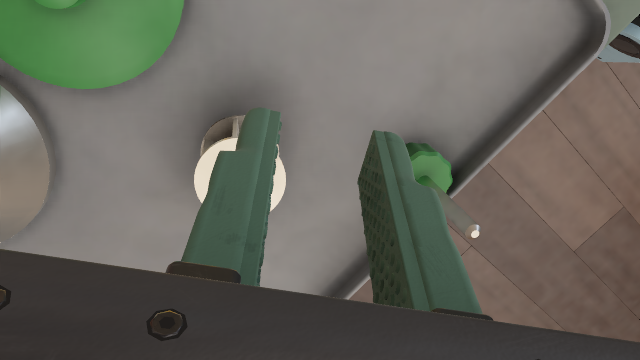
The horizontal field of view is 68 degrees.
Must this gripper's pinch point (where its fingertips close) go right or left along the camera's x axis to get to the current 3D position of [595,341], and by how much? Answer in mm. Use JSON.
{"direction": "right", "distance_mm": 41}

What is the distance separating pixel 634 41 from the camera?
0.612 meters

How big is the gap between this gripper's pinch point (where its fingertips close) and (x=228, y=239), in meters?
0.068

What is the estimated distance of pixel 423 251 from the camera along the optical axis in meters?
0.101

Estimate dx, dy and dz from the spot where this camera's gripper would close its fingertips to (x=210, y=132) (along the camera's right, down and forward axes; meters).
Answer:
(-0.062, -0.016, 0.114)

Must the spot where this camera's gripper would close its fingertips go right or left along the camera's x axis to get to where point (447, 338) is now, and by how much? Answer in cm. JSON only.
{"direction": "right", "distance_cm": 1.7}

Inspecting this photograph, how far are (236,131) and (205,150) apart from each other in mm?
22

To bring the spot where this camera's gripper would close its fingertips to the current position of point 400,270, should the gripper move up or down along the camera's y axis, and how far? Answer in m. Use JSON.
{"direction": "down", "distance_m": 0.029}

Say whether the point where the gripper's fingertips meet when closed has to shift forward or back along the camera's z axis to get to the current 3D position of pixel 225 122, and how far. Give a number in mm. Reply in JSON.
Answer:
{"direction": "forward", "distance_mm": 113}

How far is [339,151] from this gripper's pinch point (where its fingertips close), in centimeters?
13.5

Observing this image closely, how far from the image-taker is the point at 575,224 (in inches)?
51.04

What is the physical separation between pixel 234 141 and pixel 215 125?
45 millimetres

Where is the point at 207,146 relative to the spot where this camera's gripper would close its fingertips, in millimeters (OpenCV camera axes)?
(-61, -8, 103)

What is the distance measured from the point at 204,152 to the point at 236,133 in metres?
0.019

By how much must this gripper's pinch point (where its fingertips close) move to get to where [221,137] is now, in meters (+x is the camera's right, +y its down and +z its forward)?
(-0.056, -0.014, 0.116)

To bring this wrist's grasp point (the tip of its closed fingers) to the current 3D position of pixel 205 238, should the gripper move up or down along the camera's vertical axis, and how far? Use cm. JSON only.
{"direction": "down", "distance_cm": 2.2}

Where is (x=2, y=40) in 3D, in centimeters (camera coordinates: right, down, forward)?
(-15.0, -6.6, 22.2)

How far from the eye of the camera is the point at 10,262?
0.060 m

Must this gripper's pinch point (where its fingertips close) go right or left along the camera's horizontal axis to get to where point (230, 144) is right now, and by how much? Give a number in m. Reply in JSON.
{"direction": "left", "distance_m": 0.043}

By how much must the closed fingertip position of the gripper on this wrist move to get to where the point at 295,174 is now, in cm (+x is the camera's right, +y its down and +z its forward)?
(-1.5, 0.7, 13.5)
